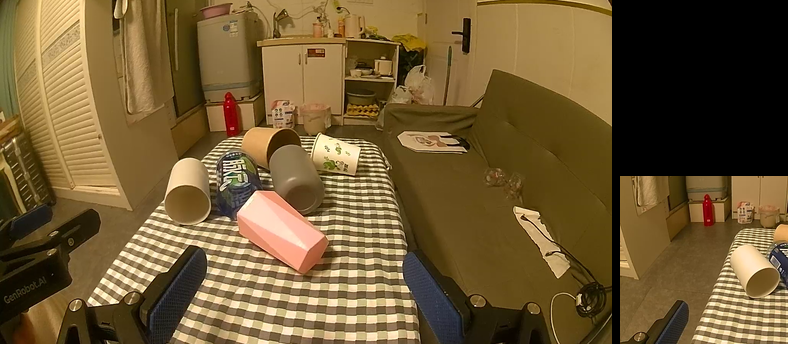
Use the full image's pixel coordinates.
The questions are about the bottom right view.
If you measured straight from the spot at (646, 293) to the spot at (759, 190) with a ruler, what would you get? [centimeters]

167.9 cm

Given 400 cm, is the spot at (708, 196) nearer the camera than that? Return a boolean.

true

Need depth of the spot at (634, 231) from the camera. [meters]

1.186 m

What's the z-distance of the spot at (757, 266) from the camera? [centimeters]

27.4 cm

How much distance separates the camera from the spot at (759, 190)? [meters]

1.811 m

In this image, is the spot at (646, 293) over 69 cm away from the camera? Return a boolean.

true

